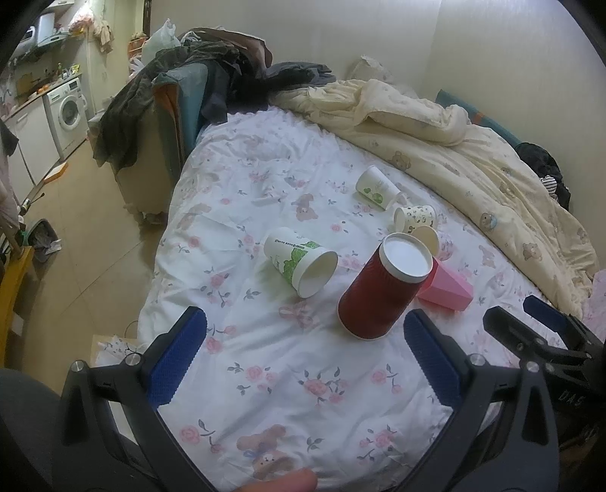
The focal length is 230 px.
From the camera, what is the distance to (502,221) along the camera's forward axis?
418mm

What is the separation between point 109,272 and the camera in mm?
743

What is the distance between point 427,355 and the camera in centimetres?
8.0

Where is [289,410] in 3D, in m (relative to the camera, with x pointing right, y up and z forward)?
(-0.016, -0.178, 0.200)

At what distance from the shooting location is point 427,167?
52.7 centimetres

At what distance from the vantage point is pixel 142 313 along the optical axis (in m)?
0.239

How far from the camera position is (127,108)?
48.8cm

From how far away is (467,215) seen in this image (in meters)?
0.480

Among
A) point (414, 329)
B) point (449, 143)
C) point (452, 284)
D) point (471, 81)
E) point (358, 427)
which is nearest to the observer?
point (414, 329)

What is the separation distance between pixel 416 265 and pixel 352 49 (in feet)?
5.602

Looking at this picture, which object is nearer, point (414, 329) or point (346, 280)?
point (414, 329)

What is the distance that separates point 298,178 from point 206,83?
1.570ft

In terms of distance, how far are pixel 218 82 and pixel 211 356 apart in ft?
2.704

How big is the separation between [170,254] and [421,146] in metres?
0.657

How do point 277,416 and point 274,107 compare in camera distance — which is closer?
point 277,416

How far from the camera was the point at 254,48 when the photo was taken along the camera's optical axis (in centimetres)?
88.4

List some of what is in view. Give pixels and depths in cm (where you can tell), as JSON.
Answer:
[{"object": "floor", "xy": [76, 246]}, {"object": "dark red ribbed cup", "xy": [379, 291], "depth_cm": 22.6}]

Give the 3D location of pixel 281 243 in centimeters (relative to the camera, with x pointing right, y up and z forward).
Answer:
(-2.8, -0.1, 29.5)
